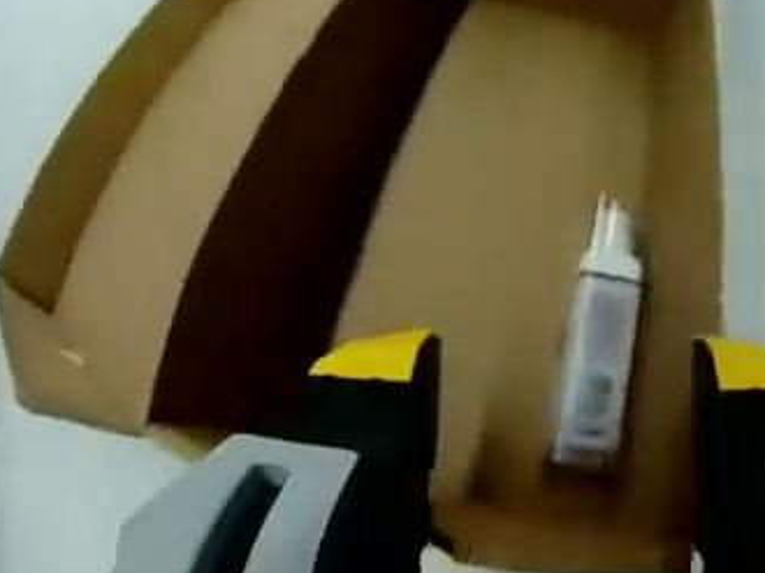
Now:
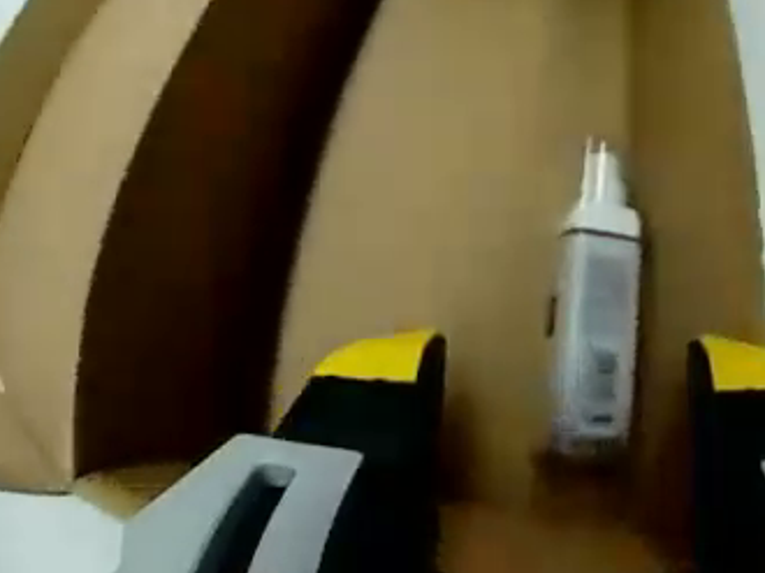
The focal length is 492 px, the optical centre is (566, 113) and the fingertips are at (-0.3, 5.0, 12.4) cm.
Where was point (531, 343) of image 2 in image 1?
[543, 364]
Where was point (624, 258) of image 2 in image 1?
[625, 298]
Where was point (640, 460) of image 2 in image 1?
[635, 466]
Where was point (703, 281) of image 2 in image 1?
[683, 318]
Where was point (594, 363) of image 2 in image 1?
[592, 384]
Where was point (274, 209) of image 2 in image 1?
[333, 248]
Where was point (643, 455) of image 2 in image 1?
[637, 462]
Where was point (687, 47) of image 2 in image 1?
[689, 114]
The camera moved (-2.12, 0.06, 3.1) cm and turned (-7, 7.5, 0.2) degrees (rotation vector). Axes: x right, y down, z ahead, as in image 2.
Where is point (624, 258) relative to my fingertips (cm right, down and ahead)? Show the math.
Same point in image 1: (625, 298)
Lens distortion: small
With the camera's turn undone = (625, 298) rotated by (7, -7.5, -0.2) degrees = (560, 231)
Parallax in x = 560 - 624 = -64 px
Pixels from centre = 560 - 566 = -6 px
Depth = (focal length × move right - pixels from centre × move ahead) / parallax = (492 × (-2.12) - (-6) × 3.1) / (-64) = (-1043.04 - (-18.6)) / (-64) = -1024.44 / (-64) = 16.0 cm
Right of the camera = (x - centre x) × depth / focal length = (624 - 566) × 16.0 / 492 = 1.9 cm
Down from the camera = (y - centre y) × depth / focal length = (258 - 113) × 16.0 / 492 = 4.7 cm
From the fingertips = (right, down, depth) - fingertips = (1.9, 4.7, 16.0) - (-0.3, 5.0, 12.4) = (2.2, -0.3, 3.6) cm
Would the fingertips close on that exact spot? no
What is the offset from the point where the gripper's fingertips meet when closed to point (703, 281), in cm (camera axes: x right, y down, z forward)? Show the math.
Same point in image 1: (683, 318)
Lens distortion: noticeable, but triangulation still works here
With the camera's turn undone = (683, 318) rotated by (7, -7.5, -0.2) degrees = (614, 247)
Parallax in x = 614 - 703 = -89 px
Pixels from centre = 614 - 566 = 48 px
Depth = (focal length × move right - pixels from centre × move ahead) / parallax = (492 × (-2.12) - 48 × 3.1) / (-89) = (-1043.04 - 148.8) / (-89) = -1191.84 / (-89) = 13.4 cm
Right of the camera ≈ 4.0 cm
Down from the camera ≈ 4.9 cm
From the fingertips = (right, down, depth) - fingertips = (4.0, 4.9, 13.4) - (-0.3, 5.0, 12.4) = (4.3, -0.1, 1.0) cm
Would the fingertips close on that exact spot? maybe
